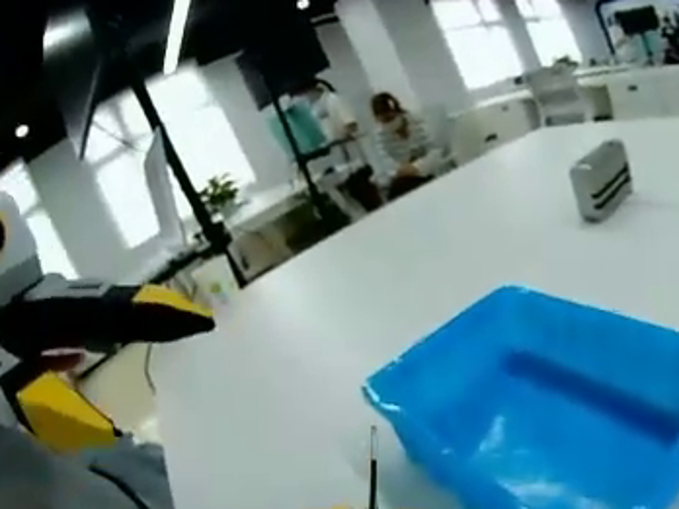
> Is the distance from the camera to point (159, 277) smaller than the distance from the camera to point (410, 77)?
yes
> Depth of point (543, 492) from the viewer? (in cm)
15.5
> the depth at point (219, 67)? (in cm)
418.1
